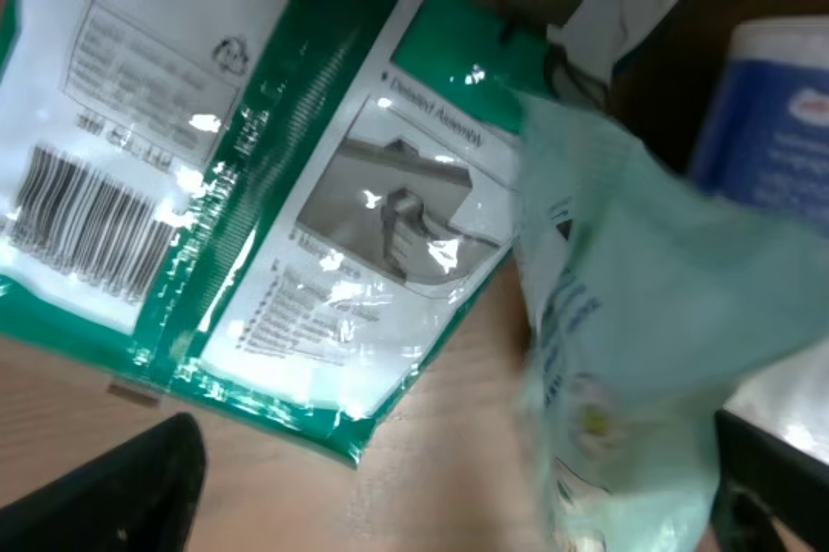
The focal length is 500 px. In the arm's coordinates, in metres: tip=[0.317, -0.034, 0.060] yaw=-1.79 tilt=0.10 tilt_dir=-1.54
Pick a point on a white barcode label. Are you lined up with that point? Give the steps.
White barcode label: pixel (85, 227)
Where the gripper would land: (421, 312)
Gap right in the image ~ -0.087 m
Gap up in the image ~ 0.030 m
Image right, in the arm's axes = (cos(yaw), sin(yaw)) = (cos(-1.79), sin(-1.79)) = (-0.217, -0.976)
Image up, in the arm's axes = (-sin(yaw), cos(yaw)) = (0.976, -0.217)
Move = gap right * image right + gap up * image up = -0.087 * (-0.217, -0.976) + 0.030 * (0.976, -0.217) = (0.048, 0.078) m
New position = tip + move = (0.317, -0.034) + (0.048, 0.078) = (0.365, 0.044) m
Length of the move = sqrt(0.048**2 + 0.078**2) = 0.092 m
Lined up (within 0.02 m)? 0.092 >= 0.02, so no
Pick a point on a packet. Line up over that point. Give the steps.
Packet: pixel (232, 197)
Where the gripper would land: (421, 312)
Gap right in the image ~ -0.048 m
Gap up in the image ~ 0.039 m
Image right, in the arm's axes = (cos(yaw), sin(yaw)) = (cos(-1.79), sin(-1.79)) = (-0.217, -0.976)
Image up, in the arm's axes = (-sin(yaw), cos(yaw)) = (0.976, -0.217)
Move = gap right * image right + gap up * image up = -0.048 * (-0.217, -0.976) + 0.039 * (0.976, -0.217) = (0.048, 0.038) m
New position = tip + move = (0.317, -0.034) + (0.048, 0.038) = (0.365, 0.004) m
Length of the move = sqrt(0.048**2 + 0.038**2) = 0.061 m
Lined up already (within 0.02 m)? 0.061 >= 0.02, so no
